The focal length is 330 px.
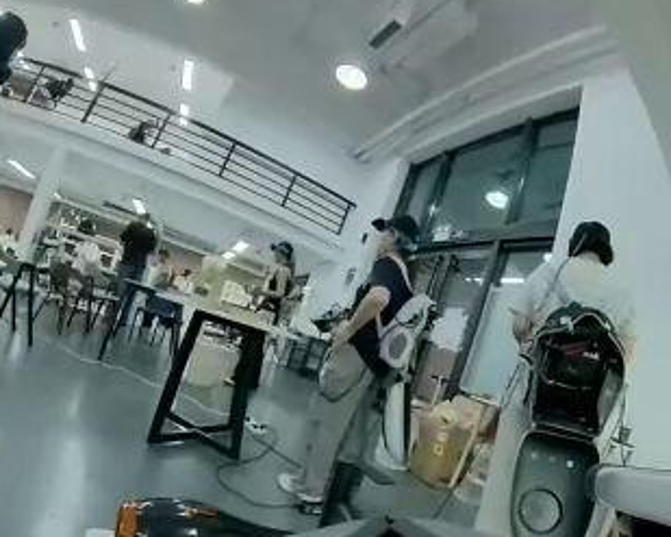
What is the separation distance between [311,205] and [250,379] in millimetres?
5441

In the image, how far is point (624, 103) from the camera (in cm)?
258.0

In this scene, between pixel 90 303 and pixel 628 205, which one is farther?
pixel 90 303

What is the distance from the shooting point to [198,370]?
114.07 inches

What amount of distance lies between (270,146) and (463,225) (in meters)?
4.05

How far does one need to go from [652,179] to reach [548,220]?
1226 mm

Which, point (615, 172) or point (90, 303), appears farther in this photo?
point (90, 303)

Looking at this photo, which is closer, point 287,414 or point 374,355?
point 374,355

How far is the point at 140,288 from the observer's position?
9.122 feet

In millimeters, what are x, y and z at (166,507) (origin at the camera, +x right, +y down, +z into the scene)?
(-194, 241, 275)

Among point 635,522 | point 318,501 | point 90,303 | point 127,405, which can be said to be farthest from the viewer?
point 90,303

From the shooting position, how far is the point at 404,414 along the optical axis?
143.0 centimetres

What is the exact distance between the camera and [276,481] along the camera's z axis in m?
1.41

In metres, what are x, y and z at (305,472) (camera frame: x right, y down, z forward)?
(-0.176, 0.973, 1.380)

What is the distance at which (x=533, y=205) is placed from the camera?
3691 mm

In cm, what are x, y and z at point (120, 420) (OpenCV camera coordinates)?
(-123.0, 76.3, 155.2)

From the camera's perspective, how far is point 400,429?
137.8cm

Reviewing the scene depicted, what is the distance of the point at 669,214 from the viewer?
1849 mm

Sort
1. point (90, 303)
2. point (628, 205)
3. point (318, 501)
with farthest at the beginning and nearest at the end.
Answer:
point (90, 303) > point (628, 205) > point (318, 501)

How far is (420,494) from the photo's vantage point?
5.679ft

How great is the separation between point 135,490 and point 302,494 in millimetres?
754

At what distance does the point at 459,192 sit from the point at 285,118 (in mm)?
3815

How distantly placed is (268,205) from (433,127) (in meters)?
3.14
